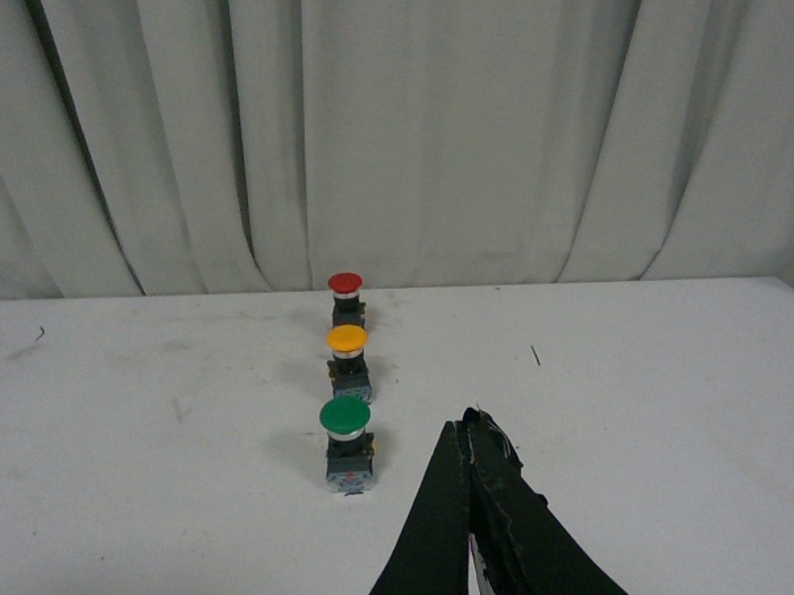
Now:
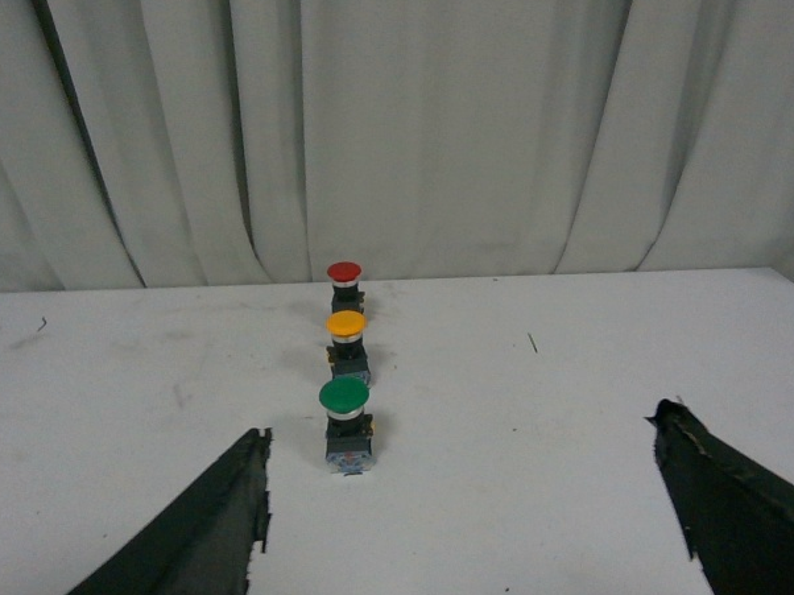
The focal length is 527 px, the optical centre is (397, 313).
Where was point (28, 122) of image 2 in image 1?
[25, 130]
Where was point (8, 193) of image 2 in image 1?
[5, 201]
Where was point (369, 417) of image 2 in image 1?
[370, 436]
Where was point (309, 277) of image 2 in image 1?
[309, 286]
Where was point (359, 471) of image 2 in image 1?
[360, 491]
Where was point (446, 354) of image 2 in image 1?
[448, 366]
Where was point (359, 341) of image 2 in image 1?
[360, 356]
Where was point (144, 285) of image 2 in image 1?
[143, 293]
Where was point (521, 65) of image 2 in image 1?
[525, 73]
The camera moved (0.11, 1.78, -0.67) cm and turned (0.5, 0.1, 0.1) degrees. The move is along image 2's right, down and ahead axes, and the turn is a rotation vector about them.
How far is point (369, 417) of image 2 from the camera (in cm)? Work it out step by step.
Same point in image 1: (370, 436)
Lens distortion: small
With the camera's turn undone = (370, 436) rotated by (-0.5, -0.1, -0.1) degrees = (369, 441)
Parallax in y = 441 − 417 = 24 px
Pixels from centre = 441 − 313 = 128 px
Depth = (focal length × move down − pixels from centre × move ahead) / parallax = (527 × 1.78 − 128 × (-0.67)) / 24 = (938.06 − (-85.76)) / 24 = 1023.82 / 24 = 42.7 cm
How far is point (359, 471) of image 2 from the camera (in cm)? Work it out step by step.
Same point in image 1: (360, 491)
Lens distortion: small
With the camera's turn undone = (360, 491) rotated by (-0.5, -0.1, -0.1) degrees = (359, 496)
Parallax in y = 496 − 471 = 25 px
Pixels from centre = 496 − 313 = 183 px
Depth = (focal length × move down − pixels from centre × move ahead) / parallax = (527 × 1.78 − 183 × (-0.67)) / 25 = (938.06 − (-122.61)) / 25 = 1060.67 / 25 = 42.4 cm
